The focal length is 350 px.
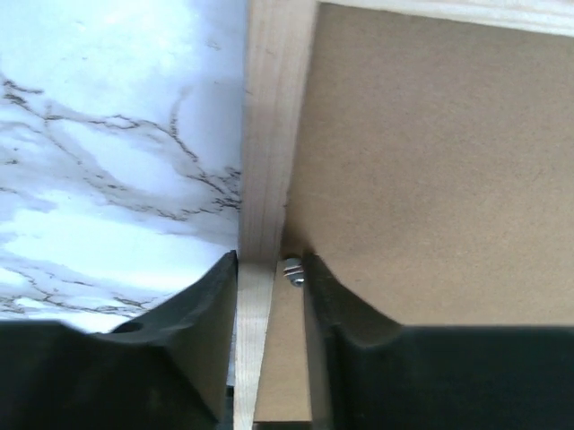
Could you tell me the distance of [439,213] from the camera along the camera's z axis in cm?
13.8

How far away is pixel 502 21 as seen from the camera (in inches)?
3.61

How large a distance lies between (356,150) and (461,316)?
12.4cm

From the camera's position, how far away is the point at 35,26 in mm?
95

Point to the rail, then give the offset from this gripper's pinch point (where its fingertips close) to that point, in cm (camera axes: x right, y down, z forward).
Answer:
[269, 134], offset (0.0, -4.5, -3.9)

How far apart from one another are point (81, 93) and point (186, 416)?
0.10 meters

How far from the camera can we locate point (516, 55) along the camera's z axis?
98 millimetres

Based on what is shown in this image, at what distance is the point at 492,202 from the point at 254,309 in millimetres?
114

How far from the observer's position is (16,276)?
169mm

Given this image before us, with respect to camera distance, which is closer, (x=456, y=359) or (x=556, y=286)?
(x=456, y=359)

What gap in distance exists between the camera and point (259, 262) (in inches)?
5.85

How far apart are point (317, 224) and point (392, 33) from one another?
72mm

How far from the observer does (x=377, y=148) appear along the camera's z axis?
118 millimetres

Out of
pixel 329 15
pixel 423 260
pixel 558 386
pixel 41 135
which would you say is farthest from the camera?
pixel 423 260

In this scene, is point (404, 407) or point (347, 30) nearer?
point (404, 407)

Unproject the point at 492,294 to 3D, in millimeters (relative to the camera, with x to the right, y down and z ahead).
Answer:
(102, 37, 174)

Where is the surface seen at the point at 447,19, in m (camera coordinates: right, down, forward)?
(0.042, -0.053, 0.092)

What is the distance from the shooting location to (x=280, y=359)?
220 mm
